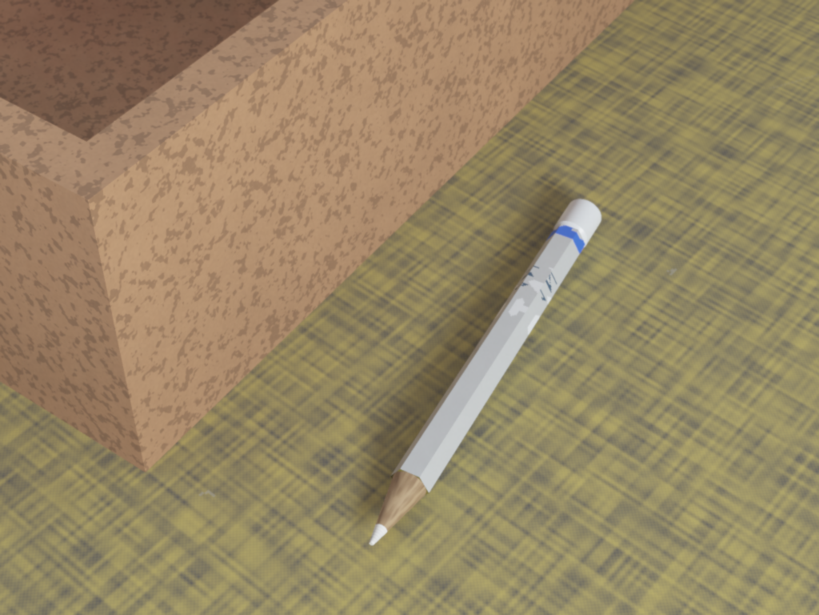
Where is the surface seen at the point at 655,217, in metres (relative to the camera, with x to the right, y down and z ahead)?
(0.061, -0.022, 0.337)

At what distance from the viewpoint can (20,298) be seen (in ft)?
0.871

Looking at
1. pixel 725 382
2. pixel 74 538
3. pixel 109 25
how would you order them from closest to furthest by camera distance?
pixel 74 538, pixel 725 382, pixel 109 25

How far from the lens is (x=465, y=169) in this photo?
348 millimetres

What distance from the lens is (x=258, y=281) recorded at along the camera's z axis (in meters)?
0.286

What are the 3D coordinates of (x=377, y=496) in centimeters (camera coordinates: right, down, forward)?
(-0.7, 3.8, 27.7)

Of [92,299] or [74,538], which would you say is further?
[74,538]

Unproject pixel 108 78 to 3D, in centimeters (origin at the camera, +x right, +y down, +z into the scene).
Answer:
(-8.1, -6.2, 36.8)

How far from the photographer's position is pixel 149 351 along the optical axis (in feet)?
0.860

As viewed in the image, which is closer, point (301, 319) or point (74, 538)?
point (74, 538)

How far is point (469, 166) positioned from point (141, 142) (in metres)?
0.128

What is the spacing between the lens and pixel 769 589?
10.37 inches

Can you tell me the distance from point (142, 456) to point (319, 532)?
40mm

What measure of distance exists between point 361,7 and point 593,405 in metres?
0.098

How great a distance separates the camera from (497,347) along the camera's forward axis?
0.295 m

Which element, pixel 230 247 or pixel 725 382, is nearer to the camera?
pixel 230 247

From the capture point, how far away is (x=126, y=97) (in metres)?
0.362

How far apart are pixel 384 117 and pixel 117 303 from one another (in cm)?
8.4

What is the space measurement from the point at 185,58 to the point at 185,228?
0.133m

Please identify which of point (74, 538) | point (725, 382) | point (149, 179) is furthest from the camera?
point (725, 382)

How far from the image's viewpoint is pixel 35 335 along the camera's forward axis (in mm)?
272

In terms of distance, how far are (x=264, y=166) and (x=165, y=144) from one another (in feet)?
0.110

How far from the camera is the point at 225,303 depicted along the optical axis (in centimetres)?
27.9
